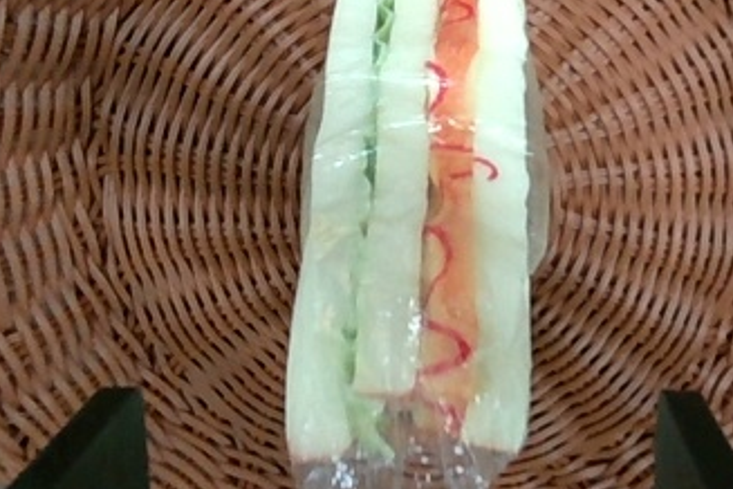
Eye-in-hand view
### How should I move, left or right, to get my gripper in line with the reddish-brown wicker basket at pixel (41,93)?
Left!

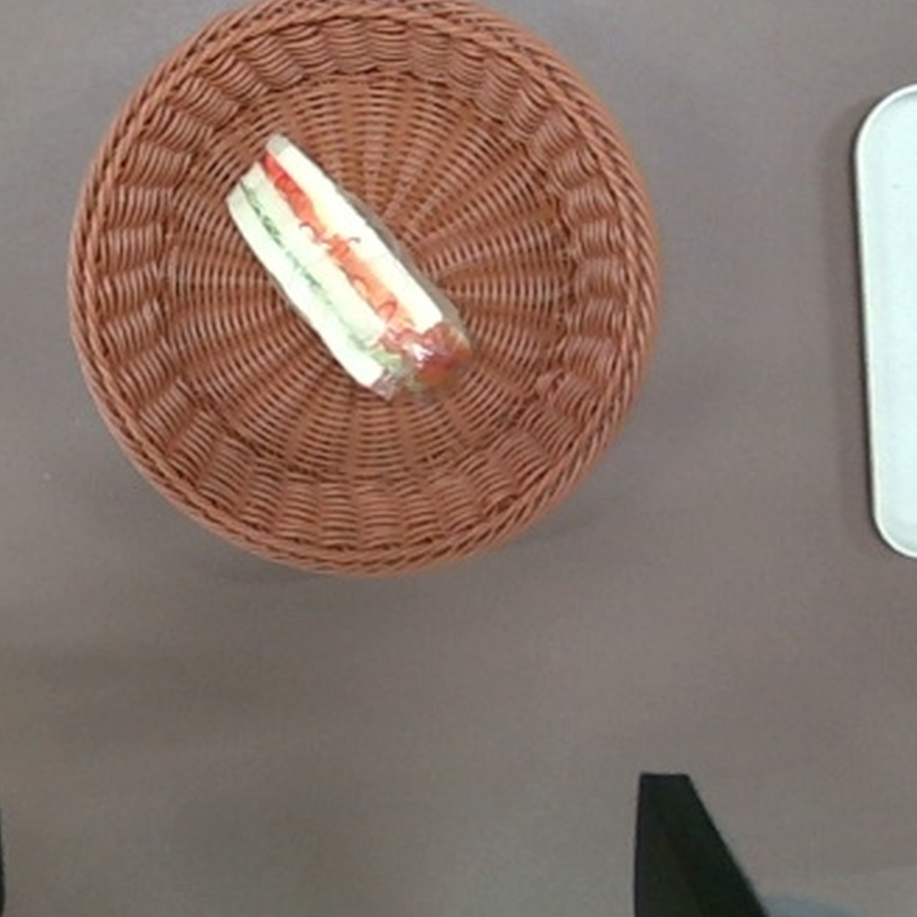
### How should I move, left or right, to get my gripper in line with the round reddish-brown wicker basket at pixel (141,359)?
Left!

